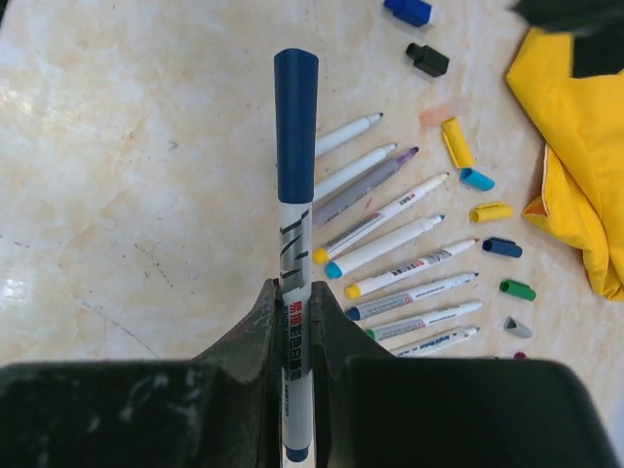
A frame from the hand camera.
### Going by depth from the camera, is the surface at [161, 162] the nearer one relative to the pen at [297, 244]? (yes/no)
No.

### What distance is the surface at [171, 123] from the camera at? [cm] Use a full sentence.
The depth of the surface at [171, 123] is 21.1 cm.

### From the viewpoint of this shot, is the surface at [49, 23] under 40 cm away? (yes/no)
Yes.

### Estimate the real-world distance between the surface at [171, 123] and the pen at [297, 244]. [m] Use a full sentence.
In the real scene, the surface at [171, 123] and the pen at [297, 244] are separated by 0.136 m, point to point.

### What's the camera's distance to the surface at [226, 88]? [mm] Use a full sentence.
From the lens, the surface at [226, 88] is about 222 mm away.

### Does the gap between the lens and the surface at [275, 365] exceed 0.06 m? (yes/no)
Yes.

